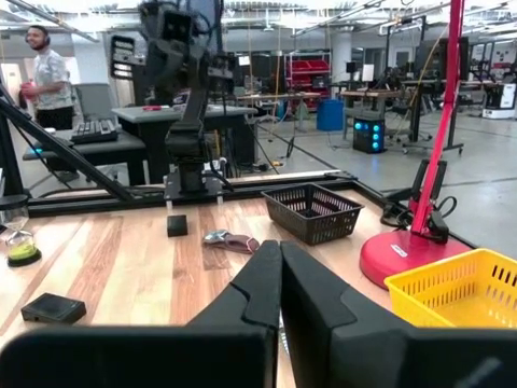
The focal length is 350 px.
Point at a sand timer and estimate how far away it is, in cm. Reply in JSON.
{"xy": [10, 205], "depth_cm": 49.6}
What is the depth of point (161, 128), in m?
1.172
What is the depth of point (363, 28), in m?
4.522
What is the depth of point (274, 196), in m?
0.670
